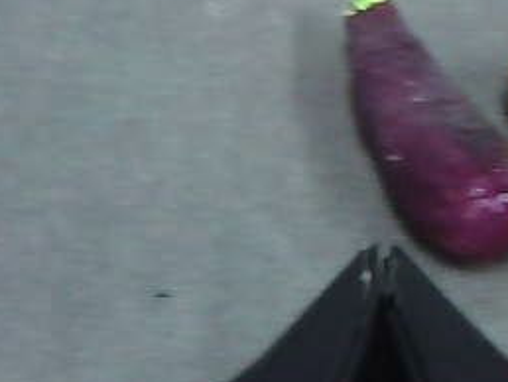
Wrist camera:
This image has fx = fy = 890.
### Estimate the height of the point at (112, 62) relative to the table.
around 0.000m

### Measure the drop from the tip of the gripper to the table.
around 0.115m

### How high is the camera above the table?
around 0.210m

